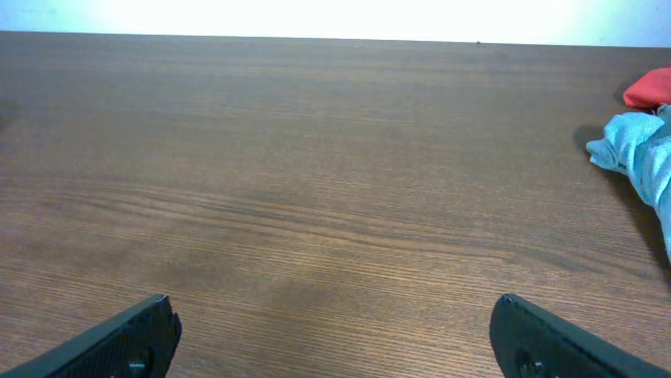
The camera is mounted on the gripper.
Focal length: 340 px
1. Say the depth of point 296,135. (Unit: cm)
about 38.7 centimeters
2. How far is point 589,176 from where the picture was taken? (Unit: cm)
about 32.1 centimeters
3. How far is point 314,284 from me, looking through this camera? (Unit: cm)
about 25.3 centimeters
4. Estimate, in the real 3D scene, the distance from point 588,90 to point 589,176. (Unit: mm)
about 178 millimeters
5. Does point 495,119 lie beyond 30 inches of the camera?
no
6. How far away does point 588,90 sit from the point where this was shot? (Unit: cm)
about 43.0 centimeters
